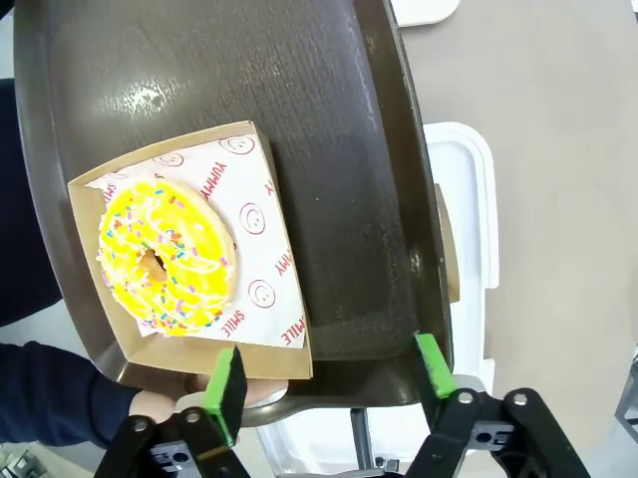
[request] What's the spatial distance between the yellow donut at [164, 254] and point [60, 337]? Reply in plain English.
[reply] It comes to 253.4cm.
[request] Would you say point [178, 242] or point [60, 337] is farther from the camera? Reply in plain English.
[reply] Point [60, 337] is the more distant one.
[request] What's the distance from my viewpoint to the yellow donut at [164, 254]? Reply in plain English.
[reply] I'd estimate 17.5cm.
